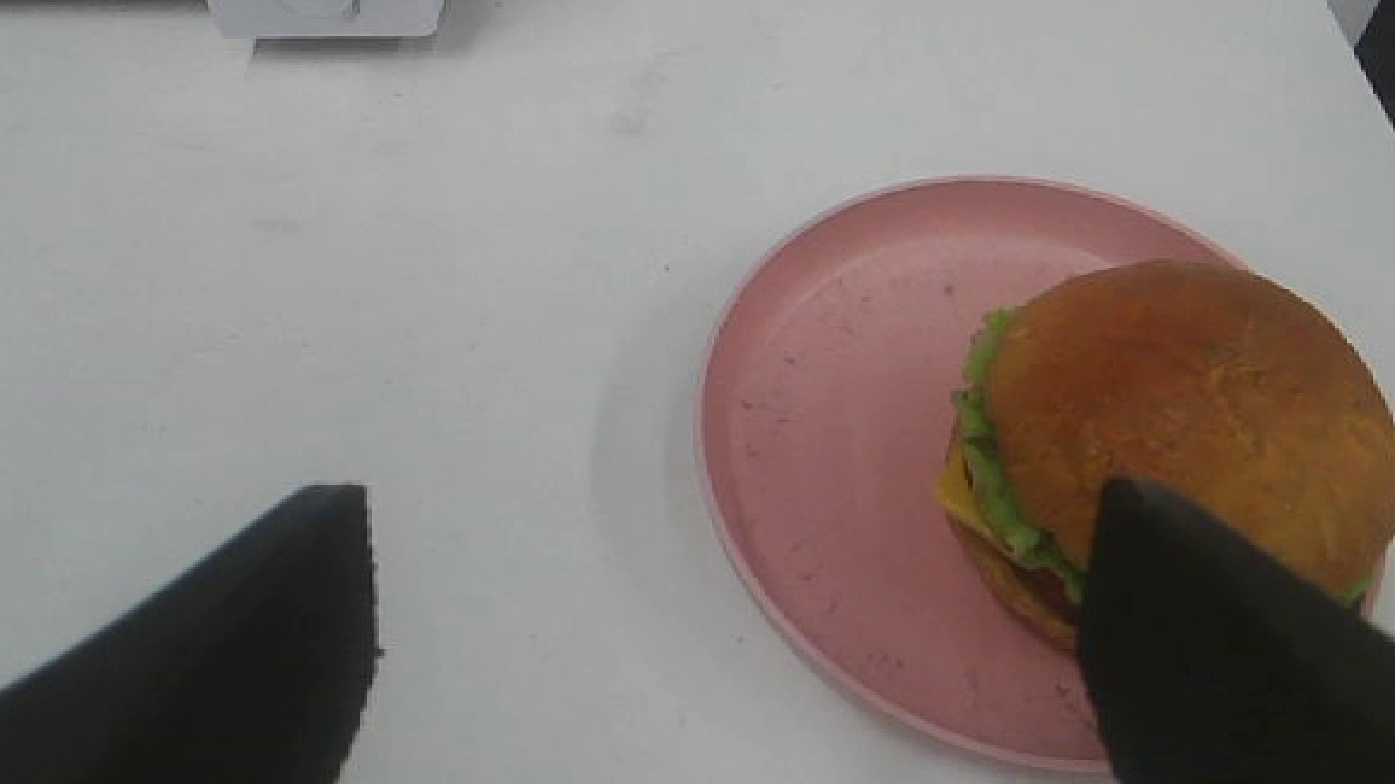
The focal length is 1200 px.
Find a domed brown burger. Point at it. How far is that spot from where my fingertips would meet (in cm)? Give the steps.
Where the fingertips would meet: at (728, 572), depth ≈ 12.0 cm
Domed brown burger: at (1174, 430), depth ≈ 29.9 cm
Forward = object depth - fingertip depth = 29.9 - 12.0 = 17.9 cm
Right of the fingertips ≈ 11.0 cm
Down from the fingertips ≈ 1.1 cm
Distance = √(forward² + right² + down²) = √(17.9² + 11.0² + 1.1²) = 21.0 cm
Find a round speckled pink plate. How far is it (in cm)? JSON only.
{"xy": [838, 430], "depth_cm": 39.8}
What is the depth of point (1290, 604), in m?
0.092
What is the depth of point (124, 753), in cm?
7.3
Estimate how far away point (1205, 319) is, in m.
0.313
